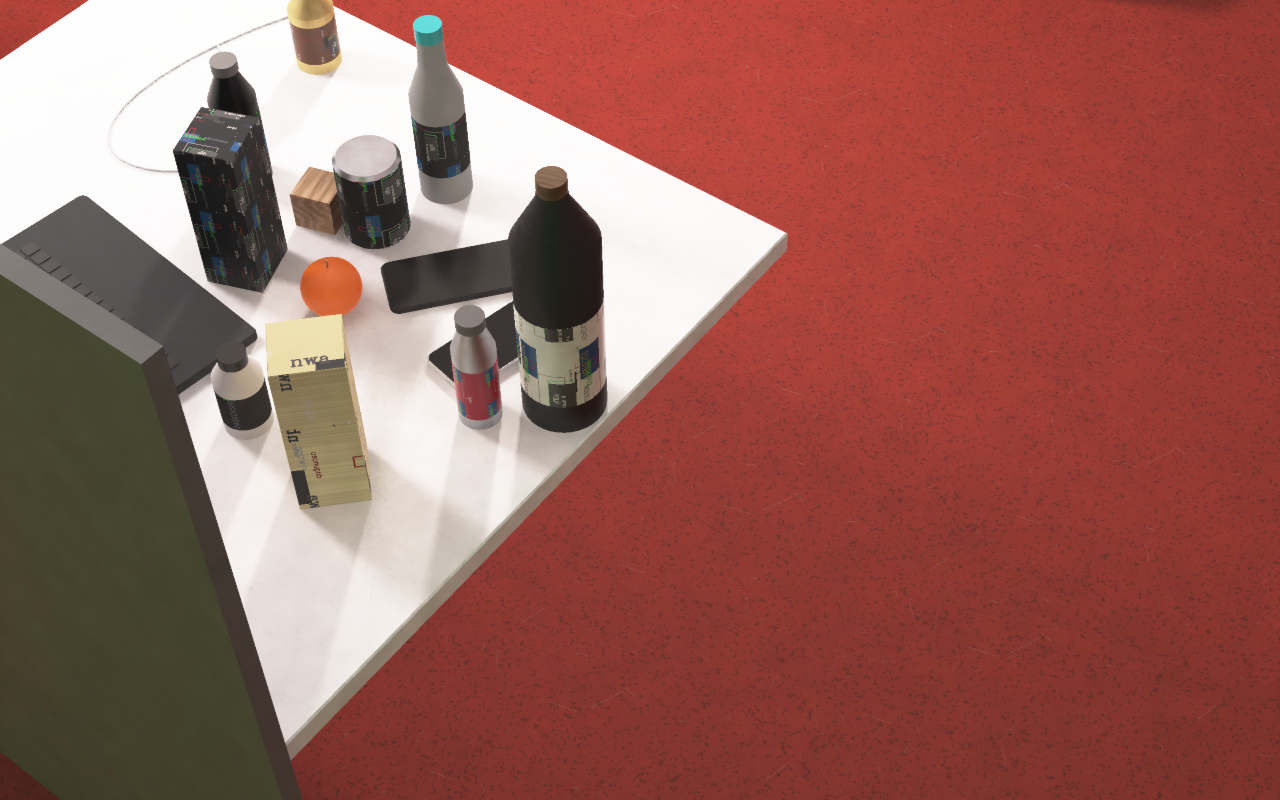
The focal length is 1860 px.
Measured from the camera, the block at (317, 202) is 6.7 ft away.
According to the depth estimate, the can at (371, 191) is 6.5 ft from the camera.
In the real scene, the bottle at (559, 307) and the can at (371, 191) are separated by 1.1 ft, point to point.
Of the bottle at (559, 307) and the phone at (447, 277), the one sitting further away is the phone.
